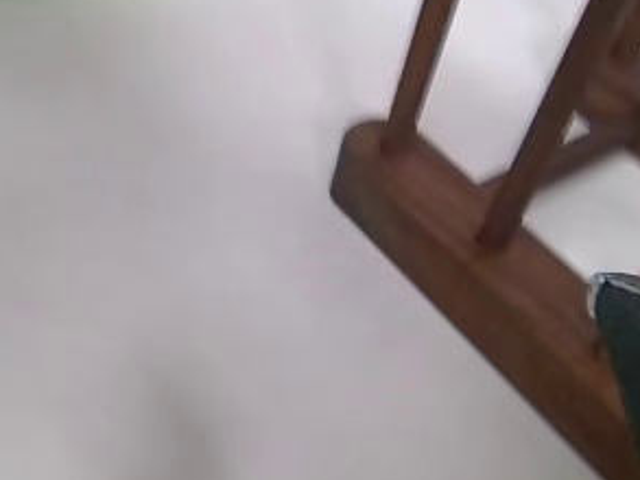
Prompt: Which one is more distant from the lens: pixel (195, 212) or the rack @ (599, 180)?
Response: Of pixel (195, 212) and the rack @ (599, 180), the more remote from the camera is the rack @ (599, 180).

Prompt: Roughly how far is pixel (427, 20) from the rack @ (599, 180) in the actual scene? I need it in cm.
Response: From pixel (427, 20) to the rack @ (599, 180) it is 9.6 centimeters.

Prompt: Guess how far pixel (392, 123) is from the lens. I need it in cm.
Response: Pixel (392, 123) sits 22.0 centimeters from the camera.

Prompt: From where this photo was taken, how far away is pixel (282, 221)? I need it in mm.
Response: In camera coordinates, pixel (282, 221) has a depth of 232 millimeters.

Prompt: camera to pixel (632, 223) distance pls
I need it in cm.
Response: Pixel (632, 223) lies at roughly 26.1 centimeters from the camera.

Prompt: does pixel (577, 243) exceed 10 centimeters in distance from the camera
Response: Yes.

